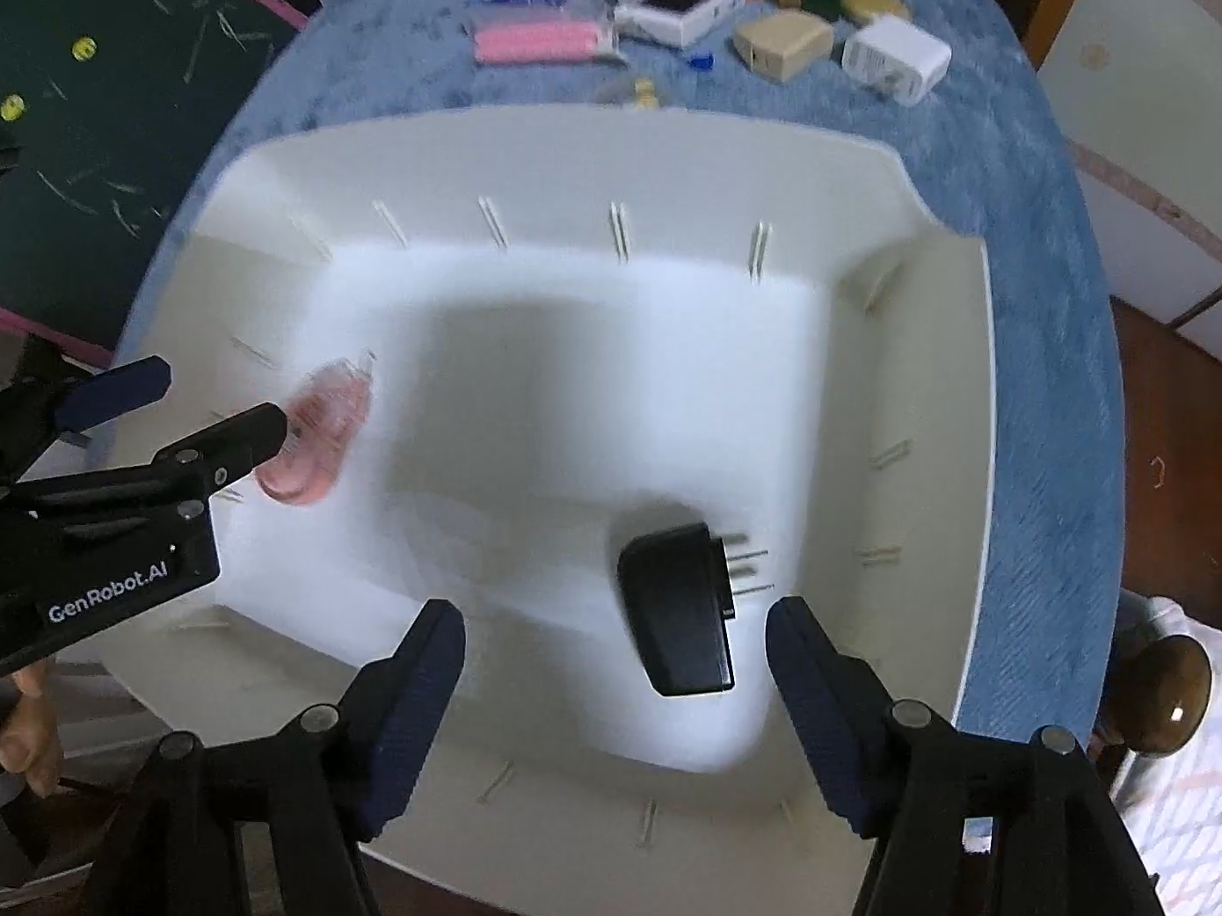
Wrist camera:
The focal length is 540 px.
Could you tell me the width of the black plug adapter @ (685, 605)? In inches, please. Close to 1.4 in.
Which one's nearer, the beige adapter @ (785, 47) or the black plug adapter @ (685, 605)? Pretty sure it's the black plug adapter.
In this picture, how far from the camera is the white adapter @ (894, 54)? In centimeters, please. I'd say 21.3 cm.
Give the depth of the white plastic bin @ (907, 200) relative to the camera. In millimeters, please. 141 mm, roughly.
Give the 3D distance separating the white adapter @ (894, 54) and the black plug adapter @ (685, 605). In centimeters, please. My estimate is 31.5 cm.
